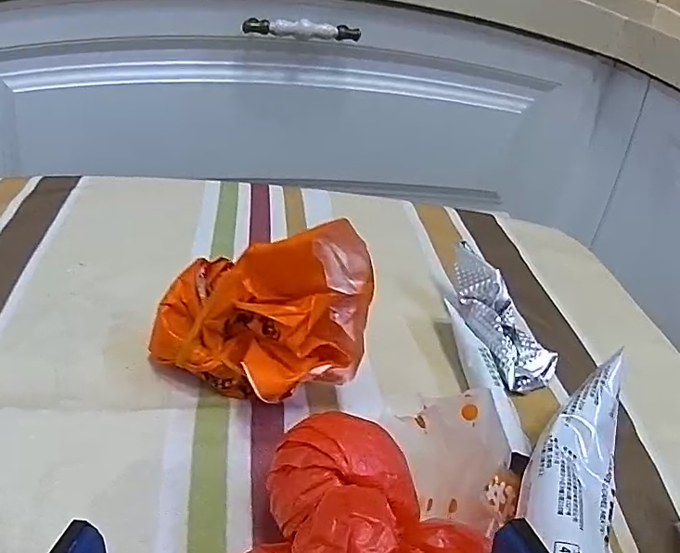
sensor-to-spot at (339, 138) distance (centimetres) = 63.5
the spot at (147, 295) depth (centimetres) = 25.6
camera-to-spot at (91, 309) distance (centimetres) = 24.1
